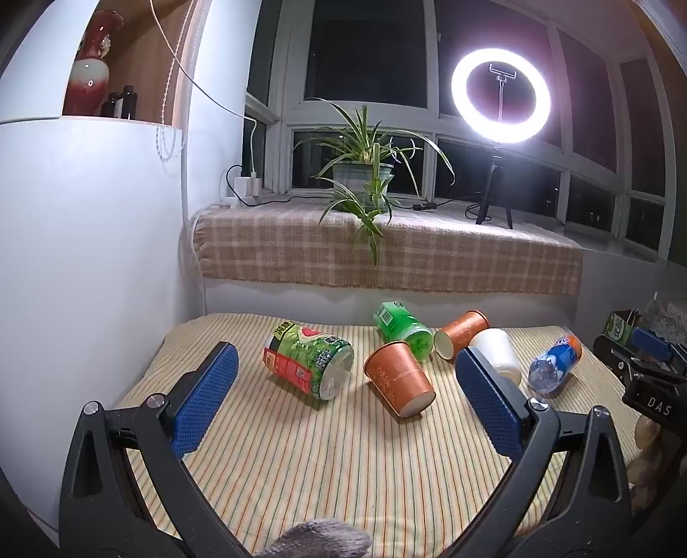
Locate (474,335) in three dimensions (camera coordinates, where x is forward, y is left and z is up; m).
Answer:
(0.388, -0.213, -0.105)

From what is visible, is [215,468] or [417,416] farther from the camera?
[417,416]

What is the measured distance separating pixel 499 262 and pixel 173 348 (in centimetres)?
65.9

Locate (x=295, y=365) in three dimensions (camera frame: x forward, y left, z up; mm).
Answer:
(300, 60, -113)

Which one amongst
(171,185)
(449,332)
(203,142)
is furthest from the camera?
(203,142)

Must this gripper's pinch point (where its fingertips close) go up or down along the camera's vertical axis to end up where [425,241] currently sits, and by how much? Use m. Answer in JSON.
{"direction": "up", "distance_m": 0.092}

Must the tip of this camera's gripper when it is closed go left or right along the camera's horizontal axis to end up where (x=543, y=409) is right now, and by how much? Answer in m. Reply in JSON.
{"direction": "right", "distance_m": 0.063}

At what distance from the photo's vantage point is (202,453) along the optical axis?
8.18 inches

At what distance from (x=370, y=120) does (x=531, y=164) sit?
36.71 inches

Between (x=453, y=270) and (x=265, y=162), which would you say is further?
(x=265, y=162)

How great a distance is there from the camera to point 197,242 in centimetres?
50.3

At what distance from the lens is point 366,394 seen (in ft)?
1.09

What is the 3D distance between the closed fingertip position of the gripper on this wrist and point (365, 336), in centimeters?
35.1

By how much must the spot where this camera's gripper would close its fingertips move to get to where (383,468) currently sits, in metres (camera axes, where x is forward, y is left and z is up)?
(0.090, -0.042, -0.175)

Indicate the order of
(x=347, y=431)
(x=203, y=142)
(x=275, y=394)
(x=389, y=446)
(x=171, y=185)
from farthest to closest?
(x=203, y=142)
(x=171, y=185)
(x=275, y=394)
(x=347, y=431)
(x=389, y=446)

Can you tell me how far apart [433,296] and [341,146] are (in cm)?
40.6

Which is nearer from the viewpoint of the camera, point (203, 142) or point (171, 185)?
point (171, 185)

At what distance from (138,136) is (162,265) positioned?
25.4cm

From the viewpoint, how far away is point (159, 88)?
0.37m

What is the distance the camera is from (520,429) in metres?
0.06

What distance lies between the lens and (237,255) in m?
0.51

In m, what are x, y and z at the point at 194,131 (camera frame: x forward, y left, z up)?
(0.456, 0.333, 0.309)

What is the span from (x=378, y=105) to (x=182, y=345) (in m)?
1.20

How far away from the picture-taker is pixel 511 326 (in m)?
0.55

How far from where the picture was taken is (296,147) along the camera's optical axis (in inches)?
45.28

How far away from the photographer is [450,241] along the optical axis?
1.589ft

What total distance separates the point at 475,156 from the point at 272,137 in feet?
3.27
